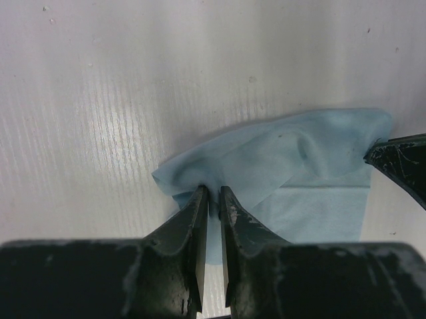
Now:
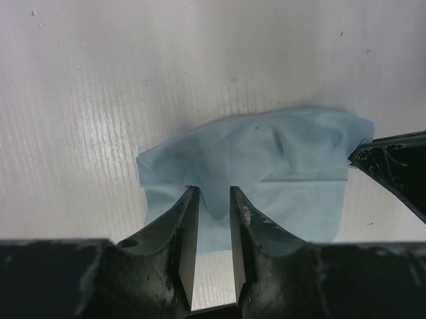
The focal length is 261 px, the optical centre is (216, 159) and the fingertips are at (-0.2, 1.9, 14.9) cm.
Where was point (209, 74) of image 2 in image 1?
[226, 73]
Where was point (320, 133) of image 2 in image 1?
[342, 136]
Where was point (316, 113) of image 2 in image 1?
[338, 115]
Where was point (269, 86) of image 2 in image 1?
[289, 87]
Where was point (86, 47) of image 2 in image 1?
[98, 44]
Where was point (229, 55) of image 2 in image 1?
[248, 53]
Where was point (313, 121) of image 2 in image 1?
[335, 123]
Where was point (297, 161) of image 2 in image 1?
[319, 167]
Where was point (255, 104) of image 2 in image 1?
[274, 106]
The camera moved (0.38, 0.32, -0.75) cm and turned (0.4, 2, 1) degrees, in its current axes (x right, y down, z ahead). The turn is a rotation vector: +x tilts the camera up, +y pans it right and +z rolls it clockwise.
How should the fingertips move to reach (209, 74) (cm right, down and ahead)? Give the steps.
In image 1: (226, 73)
Lens distortion: small
With the camera's turn undone = (226, 73) rotated by (-0.4, -2, -1) degrees = (215, 75)
Shift in x = 215 − 209 = 6 px, too small to triangulate
Estimated depth ≈ 14.5 cm
Right of the camera = (x − centre x) × depth / focal length = (209 − 216) × 14.5 / 261 = -0.4 cm
Down from the camera = (y − centre y) × depth / focal length = (74 − 159) × 14.5 / 261 = -4.7 cm
Offset = (right, down, depth) − fingertips = (-0.4, -4.7, 14.5) − (-0.2, 1.9, 14.9) = (-0.2, -6.6, -0.4) cm
Between the fingers? no
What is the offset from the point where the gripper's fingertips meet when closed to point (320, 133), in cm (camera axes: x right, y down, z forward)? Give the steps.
In image 1: (342, 136)
Lens distortion: small, but there's too little parallax to triangulate reliably
Estimated depth ≈ 15.1 cm
Right of the camera = (x − centre x) × depth / focal length = (320 − 216) × 15.1 / 261 = 6.0 cm
Down from the camera = (y − centre y) × depth / focal length = (133 − 159) × 15.1 / 261 = -1.5 cm
Offset = (right, down, depth) − fingertips = (6.0, -1.5, 15.1) − (-0.2, 1.9, 14.9) = (6.2, -3.4, 0.2) cm
Between the fingers? no
